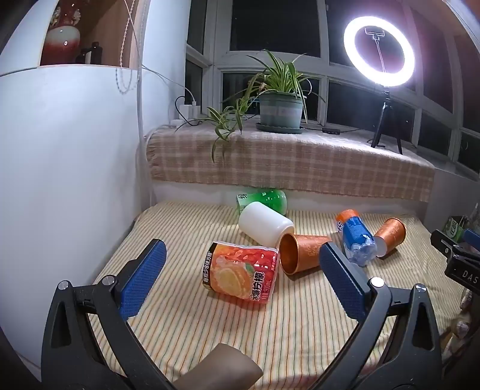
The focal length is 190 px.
Prompt: In the real world, how wide is the white cup at (260, 222)? No need to be exact.
Response: 7 cm.

Prompt: What's nearer the camera in this picture, the white cup at (260, 222) or the green bottle at (275, 199)?
Response: The white cup.

Prompt: How far do you reckon the green bottle at (275, 199) is from the white cup at (260, 222)? No need to be exact.
Response: 11 cm.

